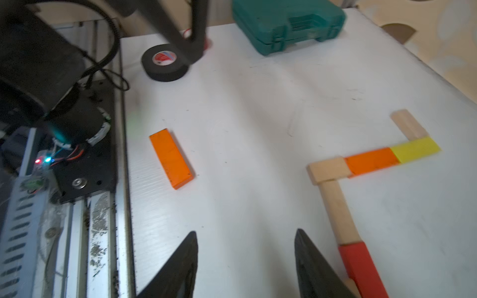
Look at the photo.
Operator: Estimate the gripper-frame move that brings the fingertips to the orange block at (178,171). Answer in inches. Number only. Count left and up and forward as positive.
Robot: [+3.6, -1.9, +5.4]
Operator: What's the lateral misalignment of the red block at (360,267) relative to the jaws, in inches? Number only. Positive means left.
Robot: -5.5
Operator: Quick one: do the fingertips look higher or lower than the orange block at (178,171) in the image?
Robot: lower
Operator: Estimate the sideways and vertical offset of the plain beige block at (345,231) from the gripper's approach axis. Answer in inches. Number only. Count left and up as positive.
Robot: [-5.2, -3.9]
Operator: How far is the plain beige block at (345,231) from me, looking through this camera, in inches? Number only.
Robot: 8.5
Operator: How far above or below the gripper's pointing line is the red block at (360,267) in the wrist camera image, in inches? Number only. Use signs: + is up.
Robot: -4.7
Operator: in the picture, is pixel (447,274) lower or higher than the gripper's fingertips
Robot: lower
